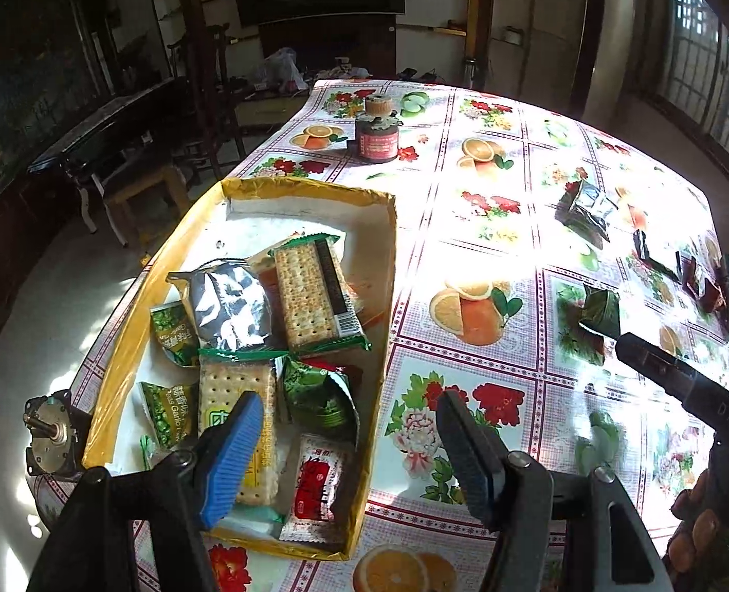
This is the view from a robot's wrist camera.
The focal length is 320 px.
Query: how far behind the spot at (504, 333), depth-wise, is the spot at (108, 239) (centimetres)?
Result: 125.1 cm.
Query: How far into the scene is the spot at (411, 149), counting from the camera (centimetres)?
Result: 41.6 cm.
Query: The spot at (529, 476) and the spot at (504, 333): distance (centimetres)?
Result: 19.0 cm.
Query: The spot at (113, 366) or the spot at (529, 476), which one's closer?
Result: The spot at (529, 476).
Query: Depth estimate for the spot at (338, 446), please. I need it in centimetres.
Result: 17.2 cm.
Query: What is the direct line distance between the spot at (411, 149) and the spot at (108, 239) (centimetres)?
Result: 199.6 cm.
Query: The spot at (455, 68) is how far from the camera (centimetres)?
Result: 174.5 cm.
